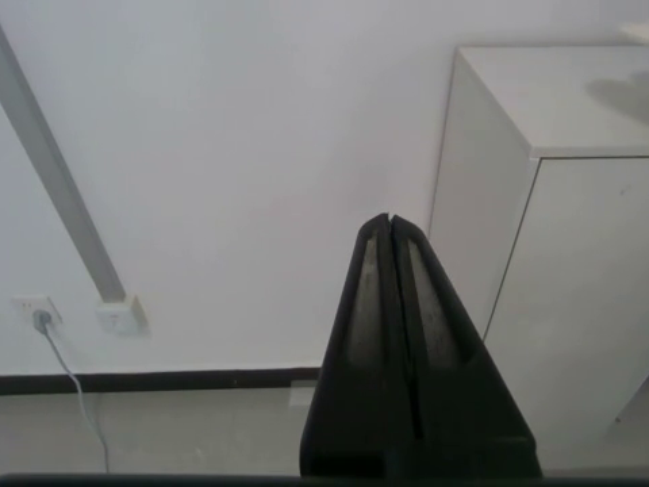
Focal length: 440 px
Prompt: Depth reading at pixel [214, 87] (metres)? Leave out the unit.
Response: 0.58

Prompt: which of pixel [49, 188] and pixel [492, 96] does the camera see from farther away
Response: pixel [49, 188]

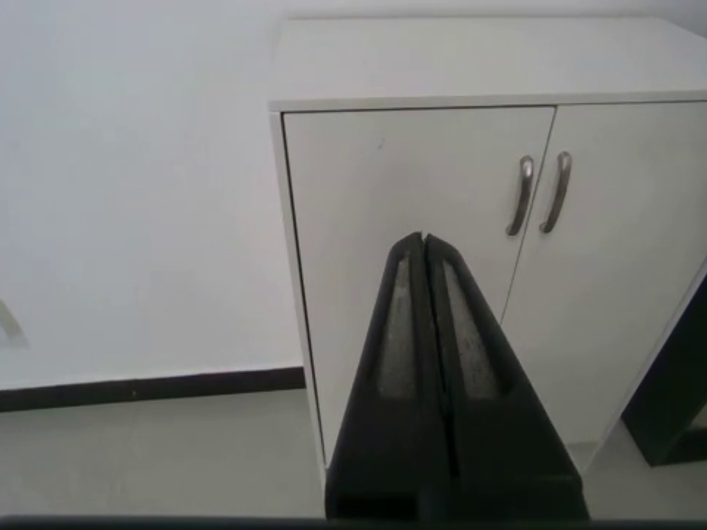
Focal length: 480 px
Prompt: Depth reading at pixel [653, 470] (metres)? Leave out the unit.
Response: 0.92

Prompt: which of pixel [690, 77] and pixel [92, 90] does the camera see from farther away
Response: pixel [92, 90]

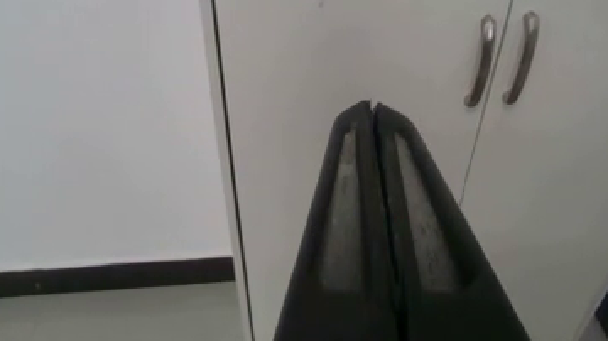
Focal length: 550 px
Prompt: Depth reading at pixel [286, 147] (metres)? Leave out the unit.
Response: 0.50

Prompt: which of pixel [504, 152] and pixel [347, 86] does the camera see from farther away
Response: pixel [504, 152]

